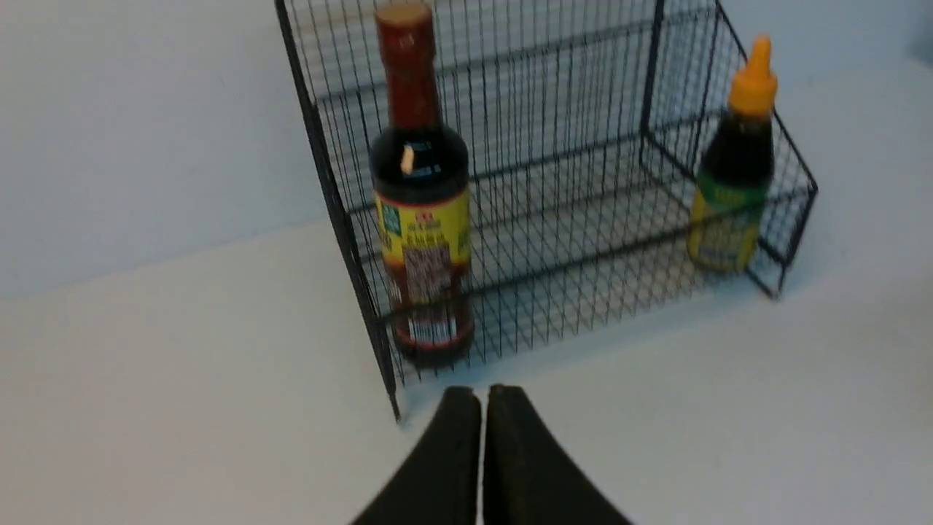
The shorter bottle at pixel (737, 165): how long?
0.190 m
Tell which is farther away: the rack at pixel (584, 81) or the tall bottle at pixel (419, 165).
the rack
